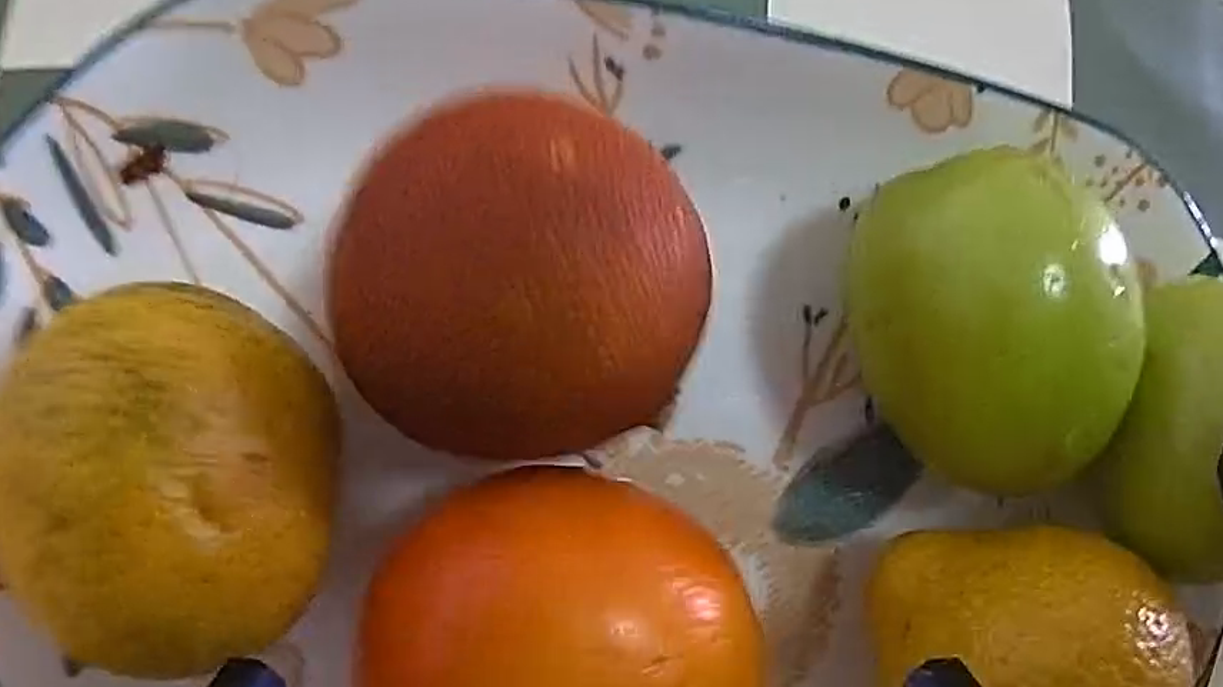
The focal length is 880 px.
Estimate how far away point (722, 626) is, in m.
0.121
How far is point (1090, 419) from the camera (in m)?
0.127
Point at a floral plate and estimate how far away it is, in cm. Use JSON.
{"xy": [126, 124], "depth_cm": 13.0}
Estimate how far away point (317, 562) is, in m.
0.120
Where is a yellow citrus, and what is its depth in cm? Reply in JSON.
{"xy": [153, 482], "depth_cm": 10.0}
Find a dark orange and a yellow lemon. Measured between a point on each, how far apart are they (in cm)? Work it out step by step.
Dark orange: at (520, 272), depth ≈ 10.6 cm
Yellow lemon: at (1039, 640), depth ≈ 12.5 cm
Difference in the image plane ≈ 9.7 cm
Depth difference = 12.5 − 10.6 = 1.9 cm
Total distance = √(difference in the image plane² + depth difference²) = √(9.7² + 1.9²) = 9.9 cm
